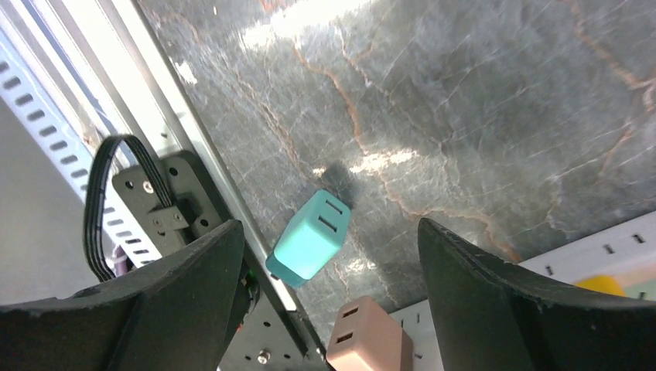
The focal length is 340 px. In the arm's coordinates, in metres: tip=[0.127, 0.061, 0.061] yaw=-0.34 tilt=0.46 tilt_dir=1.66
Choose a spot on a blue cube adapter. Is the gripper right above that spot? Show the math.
Blue cube adapter: at (312, 237)
Spot straight below the gripper: (348, 176)
Gap right in the picture: about -0.012 m
Gap up in the picture: about -0.018 m
Picture right, in the arm's axes = (cos(yaw), sin(yaw)) = (cos(-0.34), sin(-0.34)) = (0.943, -0.333)
Picture up, in the arm's axes = (-sin(yaw), cos(yaw)) = (0.333, 0.943)
Move = gap right * picture right + gap up * picture up = -0.012 * (0.943, -0.333) + (-0.018) * (0.333, 0.943) = (-0.017, -0.013) m
Goal = tip + move = (0.127, 0.061) + (-0.017, -0.013) = (0.110, 0.048) m
Distance to move = sqrt((-0.017)^2 + (-0.013)^2) = 0.021 m
Lined up (within 0.02 m)? 0.021 >= 0.02, so no
